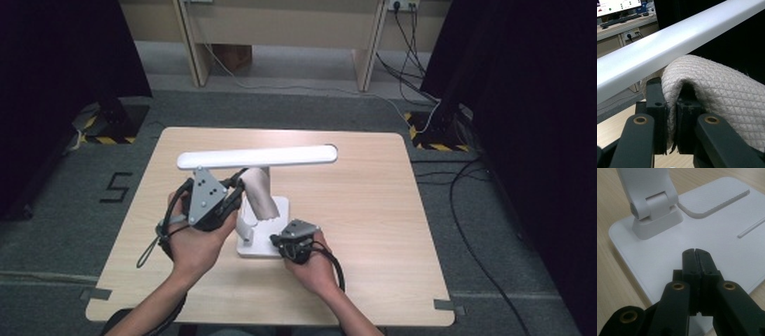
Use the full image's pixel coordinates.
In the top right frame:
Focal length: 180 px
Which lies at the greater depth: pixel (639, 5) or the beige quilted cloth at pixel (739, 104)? Pixel (639, 5) is the farther one.
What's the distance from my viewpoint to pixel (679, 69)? Roughly 0.094 meters from the viewpoint.
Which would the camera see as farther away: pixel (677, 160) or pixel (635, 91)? That's pixel (635, 91).
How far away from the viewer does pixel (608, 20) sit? Looks like 1.904 meters.
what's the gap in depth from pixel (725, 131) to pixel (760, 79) 1.333 meters, approximately.
